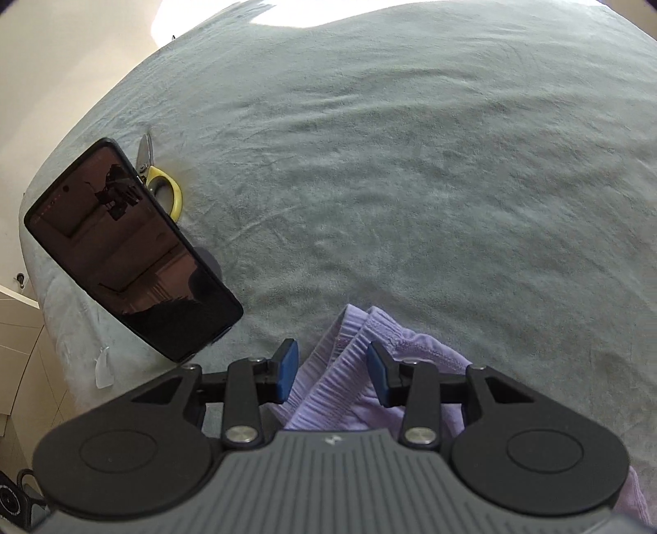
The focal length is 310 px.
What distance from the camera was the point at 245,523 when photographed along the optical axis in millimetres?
35

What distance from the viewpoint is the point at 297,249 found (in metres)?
0.231

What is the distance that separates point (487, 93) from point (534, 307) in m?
0.234

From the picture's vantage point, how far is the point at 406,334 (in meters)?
0.157

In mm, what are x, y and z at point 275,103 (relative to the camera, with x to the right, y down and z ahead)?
(-63, -193, 307)

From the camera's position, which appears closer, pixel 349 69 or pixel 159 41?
pixel 349 69

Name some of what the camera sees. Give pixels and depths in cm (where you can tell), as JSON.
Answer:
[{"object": "lilac garment", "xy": [353, 370], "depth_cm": 15.0}, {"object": "stand", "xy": [212, 260]}]

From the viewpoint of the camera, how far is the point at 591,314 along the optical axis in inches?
6.54

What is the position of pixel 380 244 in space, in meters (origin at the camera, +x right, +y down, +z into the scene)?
(0.036, -0.021, 0.218)

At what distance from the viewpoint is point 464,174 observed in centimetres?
22.7

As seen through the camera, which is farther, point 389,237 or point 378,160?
point 378,160

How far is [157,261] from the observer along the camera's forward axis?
0.170 m

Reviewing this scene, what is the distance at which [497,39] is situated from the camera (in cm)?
29.8

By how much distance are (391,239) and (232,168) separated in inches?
6.81

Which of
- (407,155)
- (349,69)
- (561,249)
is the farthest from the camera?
(349,69)

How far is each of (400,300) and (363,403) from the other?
76 mm

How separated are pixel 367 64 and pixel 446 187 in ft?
0.675

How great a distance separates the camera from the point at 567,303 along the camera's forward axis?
17.4 cm
